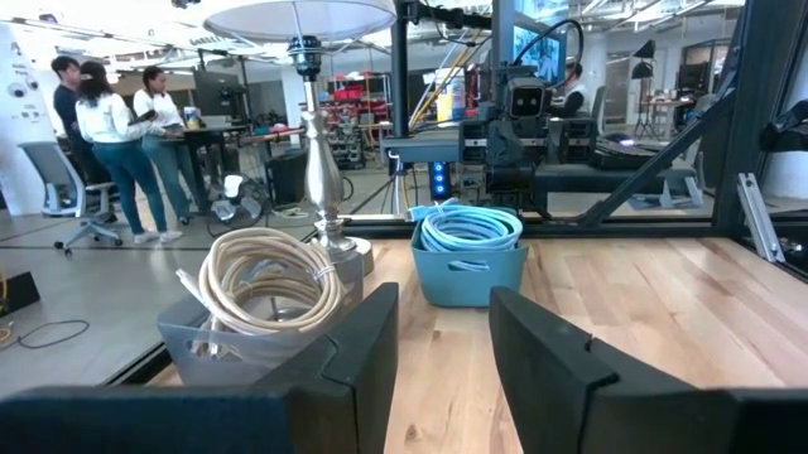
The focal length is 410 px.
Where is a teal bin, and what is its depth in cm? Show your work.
Location: (456, 288)
Opposite edges: (416, 262), (518, 284)
Size in pixels = √((518 − 416)² + (284 − 262)²) = 104 px
Actual size ≈ 11.9 cm
Distance from the camera = focal length × actual size ÷ size in pixels = 410 × 11.9 ÷ 104 = 46.9 cm
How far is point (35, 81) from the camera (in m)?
3.692
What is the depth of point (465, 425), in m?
0.296
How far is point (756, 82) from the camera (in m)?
0.549
